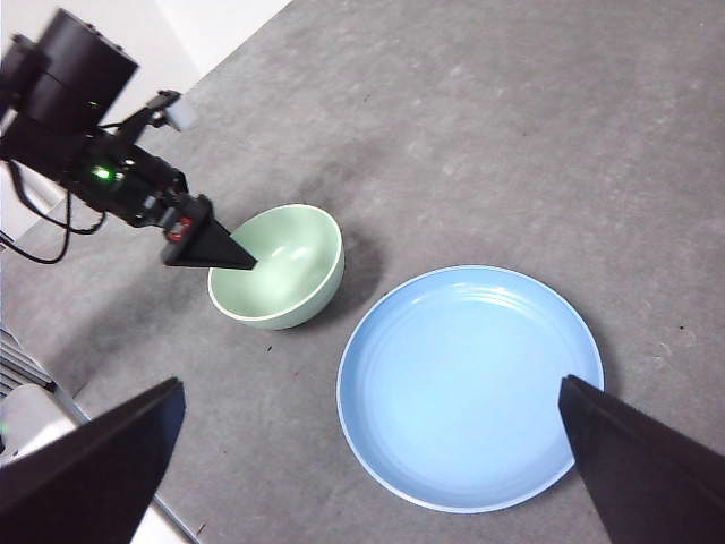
1. Is the gripper more to the left than the blue plate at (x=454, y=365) is?
Yes
2. Would you say the pale green bowl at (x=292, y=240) is left or right of the gripper?
left
3. How far to go forward till I'm level with the pale green bowl? (in cm) Just the number.
41.2
4. tcp to the blue plate along the approach axis, how far
(in cm) Just the number.
25.5
